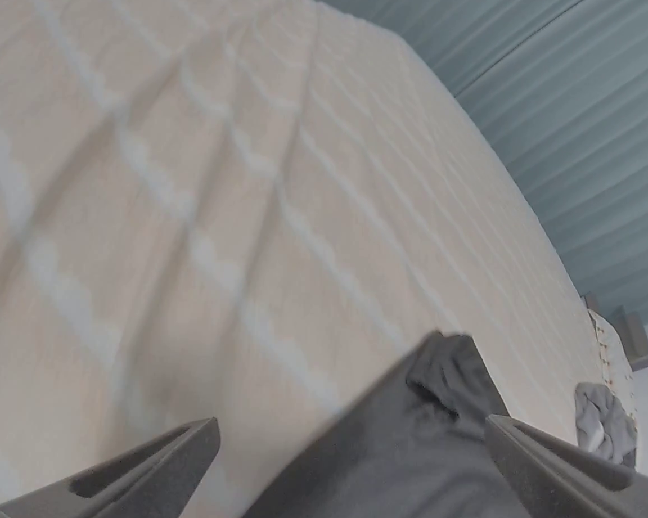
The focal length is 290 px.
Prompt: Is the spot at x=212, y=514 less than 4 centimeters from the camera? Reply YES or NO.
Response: NO

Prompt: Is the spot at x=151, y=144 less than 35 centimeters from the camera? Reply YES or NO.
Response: YES

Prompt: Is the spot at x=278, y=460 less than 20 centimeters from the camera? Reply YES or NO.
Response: YES

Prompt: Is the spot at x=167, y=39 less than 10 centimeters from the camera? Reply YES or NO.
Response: NO

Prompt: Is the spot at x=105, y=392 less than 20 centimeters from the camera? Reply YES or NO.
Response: YES

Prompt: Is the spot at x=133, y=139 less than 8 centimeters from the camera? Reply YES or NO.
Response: NO

